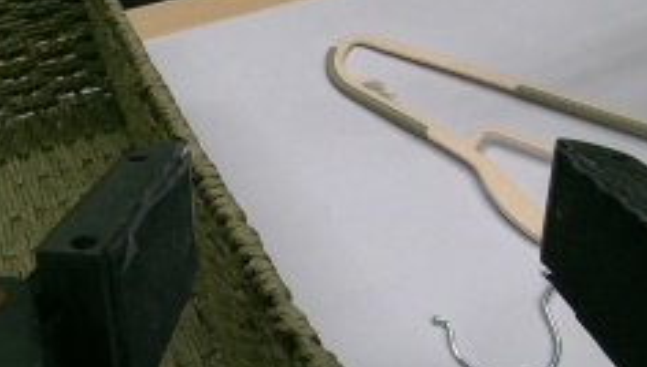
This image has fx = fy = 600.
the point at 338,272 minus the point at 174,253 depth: 195 millimetres
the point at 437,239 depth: 302 millimetres
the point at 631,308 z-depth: 80 millimetres
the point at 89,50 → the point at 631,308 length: 354 millimetres
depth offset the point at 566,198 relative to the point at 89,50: -267 millimetres
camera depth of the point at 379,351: 255 millimetres
